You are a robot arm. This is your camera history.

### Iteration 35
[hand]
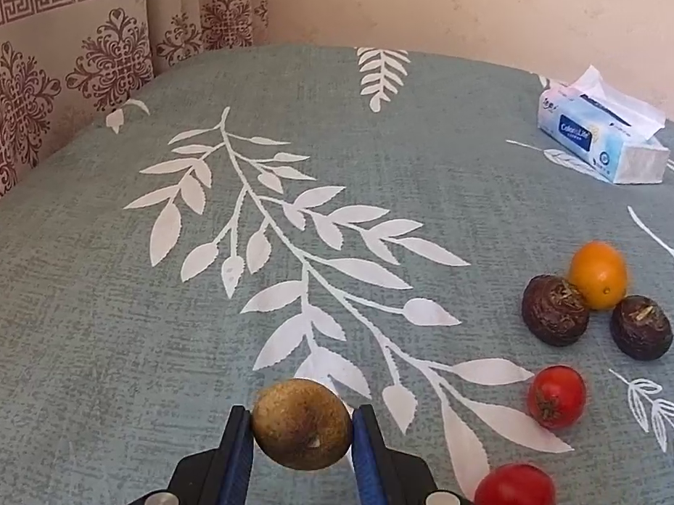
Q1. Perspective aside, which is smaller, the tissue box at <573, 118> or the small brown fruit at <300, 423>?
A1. small brown fruit

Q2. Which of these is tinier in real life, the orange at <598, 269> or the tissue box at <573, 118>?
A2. orange


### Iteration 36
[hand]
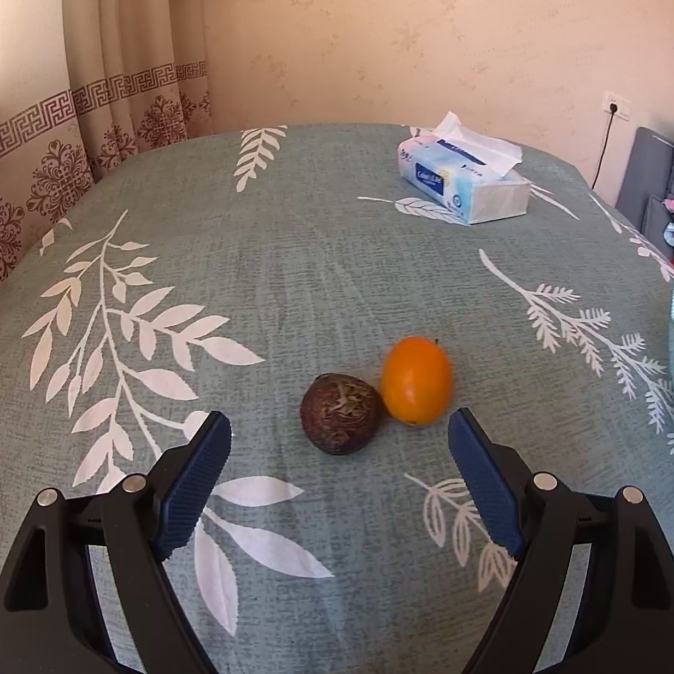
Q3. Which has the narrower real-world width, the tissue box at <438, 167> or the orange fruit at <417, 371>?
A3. orange fruit

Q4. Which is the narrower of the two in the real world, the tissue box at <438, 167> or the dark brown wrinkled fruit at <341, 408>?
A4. dark brown wrinkled fruit


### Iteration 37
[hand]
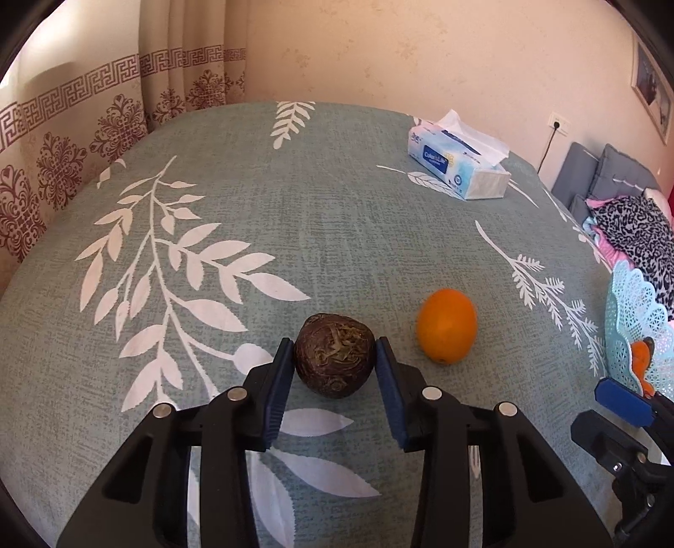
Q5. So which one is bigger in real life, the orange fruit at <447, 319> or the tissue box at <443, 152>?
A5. tissue box

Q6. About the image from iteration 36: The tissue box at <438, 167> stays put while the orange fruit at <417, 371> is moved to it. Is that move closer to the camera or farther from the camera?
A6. farther

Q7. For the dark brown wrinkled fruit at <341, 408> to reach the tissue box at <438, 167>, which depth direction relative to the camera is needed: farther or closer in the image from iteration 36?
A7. farther

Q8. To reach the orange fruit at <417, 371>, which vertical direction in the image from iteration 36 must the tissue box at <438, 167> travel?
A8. down

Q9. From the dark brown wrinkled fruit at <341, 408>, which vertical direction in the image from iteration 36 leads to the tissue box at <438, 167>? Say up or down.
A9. up

